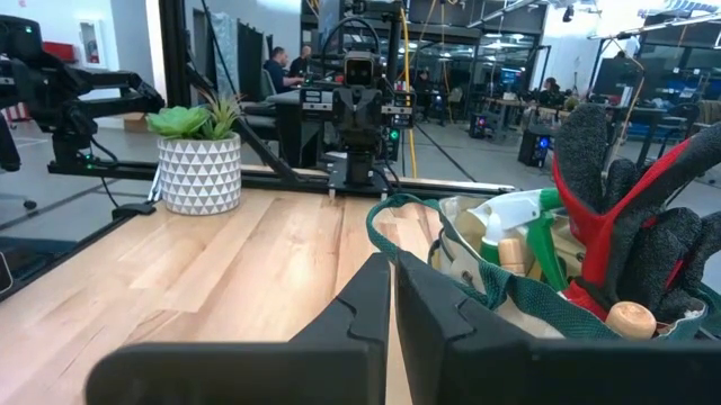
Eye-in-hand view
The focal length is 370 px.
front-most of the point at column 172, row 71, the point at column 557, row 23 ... The point at column 172, row 71
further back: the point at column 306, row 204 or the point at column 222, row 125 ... The point at column 306, row 204
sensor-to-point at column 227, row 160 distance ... 600 mm
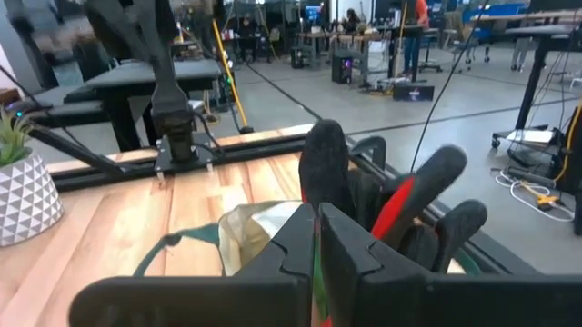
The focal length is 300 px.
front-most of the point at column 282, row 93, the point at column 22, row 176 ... The point at column 22, row 176
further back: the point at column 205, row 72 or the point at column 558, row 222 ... The point at column 558, row 222
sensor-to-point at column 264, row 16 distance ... 6166 mm
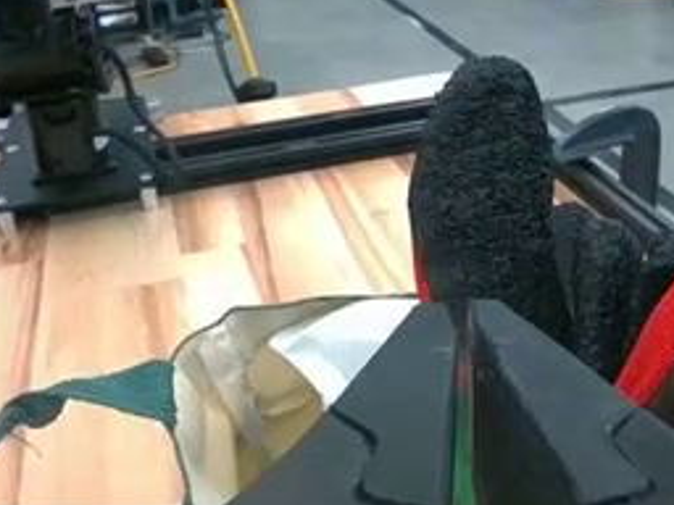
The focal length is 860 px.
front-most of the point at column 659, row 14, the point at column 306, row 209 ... The point at column 306, row 209
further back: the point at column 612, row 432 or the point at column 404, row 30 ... The point at column 404, row 30
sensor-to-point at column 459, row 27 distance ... 3904 mm
